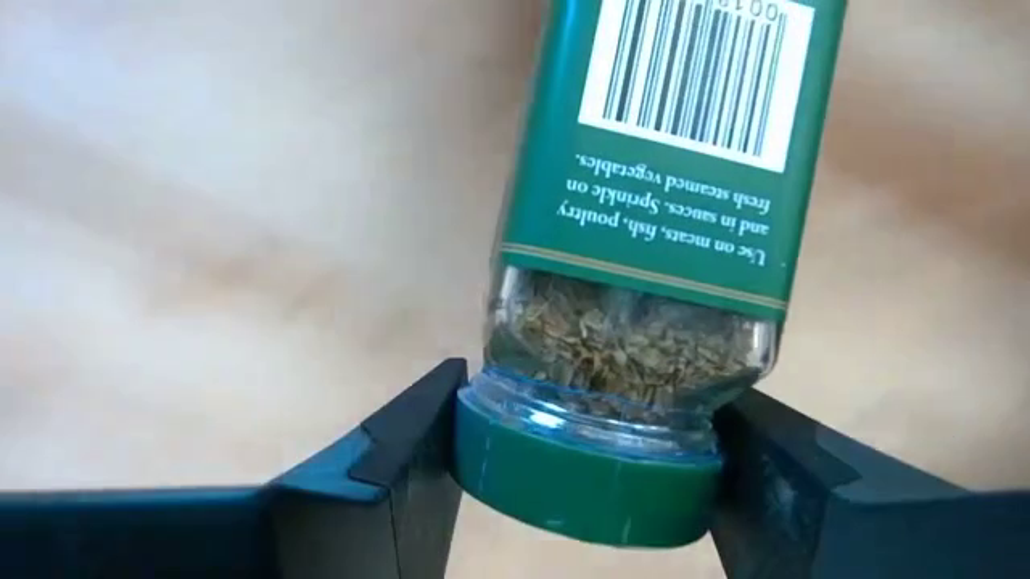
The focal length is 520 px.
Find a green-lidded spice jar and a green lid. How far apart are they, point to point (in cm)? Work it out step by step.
Green-lidded spice jar: pixel (649, 240), depth ≈ 7.0 cm
Green lid: pixel (609, 499), depth ≈ 6.8 cm
Gap across the image ≈ 3.5 cm
Depth gap = 7.0 − 6.8 = 0.2 cm
Distance = √(gap across the image² + depth gap²) = √(3.5² + 0.2²) = 3.5 cm
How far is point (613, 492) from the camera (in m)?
0.068
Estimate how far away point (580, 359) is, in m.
0.073
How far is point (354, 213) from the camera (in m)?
0.146
